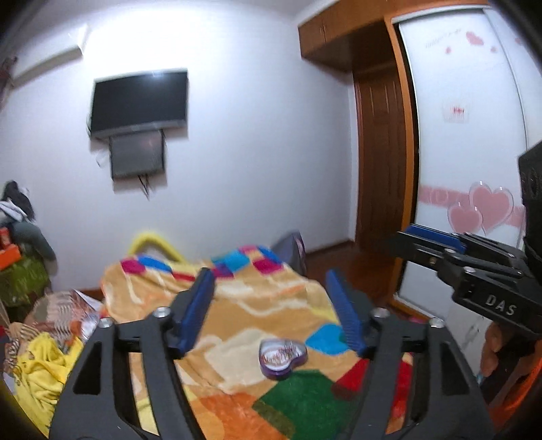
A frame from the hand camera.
<question>For this image, determine the depth of the surface at [304, 183]. A rough figure will do.</question>
<answer>about 188 cm</answer>
<question>What distance is the surface at [190, 75] from the camera at? A rough figure will do.</question>
<answer>about 120 cm</answer>
<question>What is the range offset of the surface at [223, 110] behind the surface at [169, 101]? A rough figure will do.</question>
<answer>about 26 cm</answer>
<question>Give the depth of the surface at [276, 270] relative to the camera. A rough figure will do.</question>
<answer>about 88 cm</answer>
<question>Guess how far the surface at [439, 281] is from the lens. A rough figure will do.</question>
<answer>about 90 cm</answer>
<question>How far off is the surface at [223, 141] from whoever took this picture? A rough figure will do.</question>
<answer>about 145 cm</answer>
